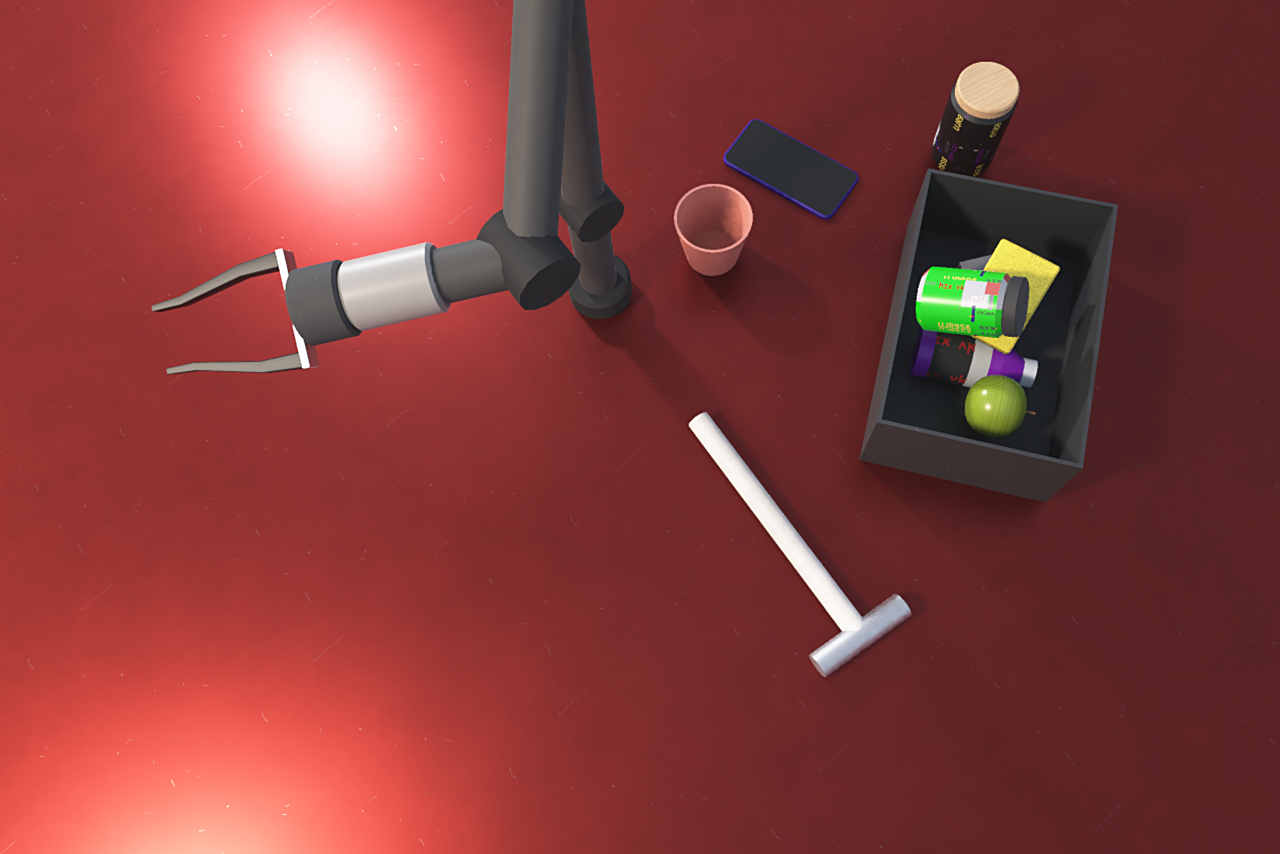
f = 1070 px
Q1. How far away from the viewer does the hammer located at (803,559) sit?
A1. 1115 mm

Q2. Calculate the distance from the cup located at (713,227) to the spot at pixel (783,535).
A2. 385 mm

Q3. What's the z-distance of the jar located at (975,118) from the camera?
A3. 1183 mm

